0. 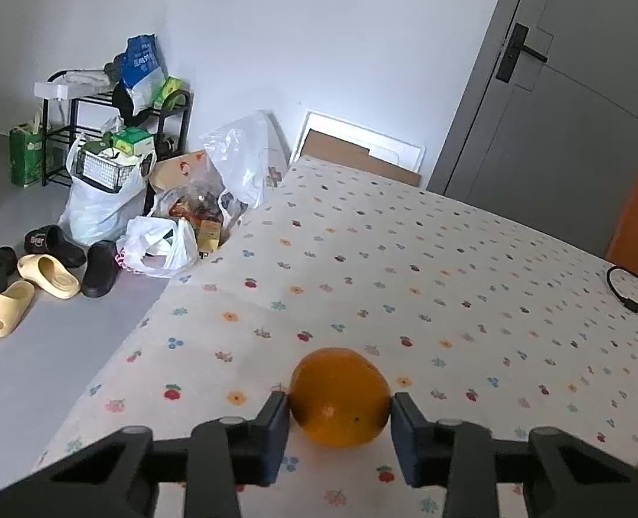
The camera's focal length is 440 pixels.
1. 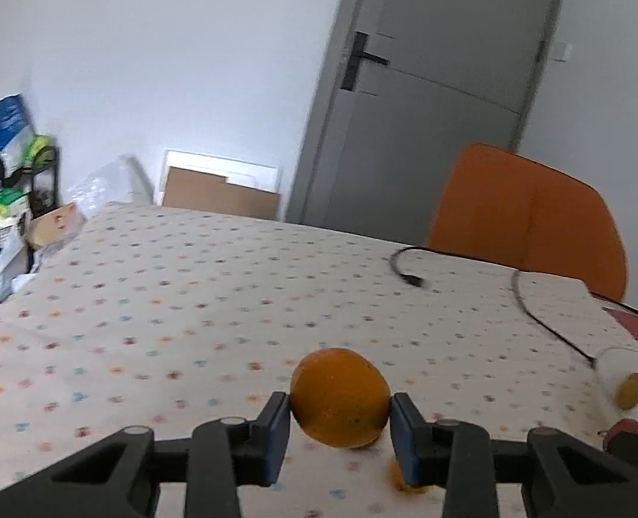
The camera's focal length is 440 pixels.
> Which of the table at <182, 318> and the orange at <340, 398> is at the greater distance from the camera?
table
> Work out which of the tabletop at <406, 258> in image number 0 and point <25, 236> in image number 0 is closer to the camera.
tabletop at <406, 258> in image number 0
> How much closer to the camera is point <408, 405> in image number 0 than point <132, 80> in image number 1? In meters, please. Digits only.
1.391
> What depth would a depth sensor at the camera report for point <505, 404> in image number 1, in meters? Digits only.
0.307
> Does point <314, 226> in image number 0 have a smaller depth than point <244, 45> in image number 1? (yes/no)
Yes
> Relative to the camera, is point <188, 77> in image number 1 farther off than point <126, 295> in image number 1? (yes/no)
Yes
